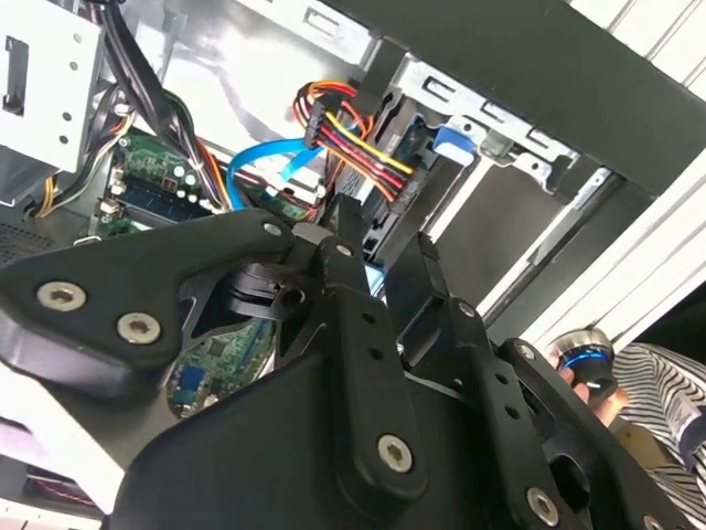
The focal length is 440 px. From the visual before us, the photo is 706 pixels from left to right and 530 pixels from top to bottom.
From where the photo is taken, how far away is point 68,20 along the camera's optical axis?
0.147 metres

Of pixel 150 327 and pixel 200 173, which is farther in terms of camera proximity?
pixel 200 173

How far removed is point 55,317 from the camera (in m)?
0.062

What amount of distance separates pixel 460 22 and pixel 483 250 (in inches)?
6.24

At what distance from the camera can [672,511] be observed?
0.265 ft

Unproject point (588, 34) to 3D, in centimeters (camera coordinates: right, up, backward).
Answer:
(7.9, 7.6, -14.3)

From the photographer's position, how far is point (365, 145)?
0.603 ft

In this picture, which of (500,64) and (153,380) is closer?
(153,380)

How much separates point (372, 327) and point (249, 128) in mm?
283

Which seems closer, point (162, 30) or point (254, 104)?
point (162, 30)

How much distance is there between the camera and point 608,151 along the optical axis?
0.166m

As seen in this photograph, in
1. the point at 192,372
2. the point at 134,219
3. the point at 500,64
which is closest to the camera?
the point at 500,64

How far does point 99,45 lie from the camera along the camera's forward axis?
0.506 feet

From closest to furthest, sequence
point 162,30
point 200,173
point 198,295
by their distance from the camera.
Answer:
point 198,295
point 162,30
point 200,173

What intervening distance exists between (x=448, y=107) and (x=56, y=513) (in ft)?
1.264

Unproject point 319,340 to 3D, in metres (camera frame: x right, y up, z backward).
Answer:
(-0.007, -0.016, -0.091)

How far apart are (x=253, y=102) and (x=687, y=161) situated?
0.267 m

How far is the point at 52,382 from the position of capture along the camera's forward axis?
6.3 centimetres

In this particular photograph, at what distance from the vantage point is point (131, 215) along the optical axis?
33.7cm

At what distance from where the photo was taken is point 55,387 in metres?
0.063

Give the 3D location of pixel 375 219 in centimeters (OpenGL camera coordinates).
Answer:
(1.2, 2.1, -20.8)

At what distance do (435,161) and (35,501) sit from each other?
1.208 ft

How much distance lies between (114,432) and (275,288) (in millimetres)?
49
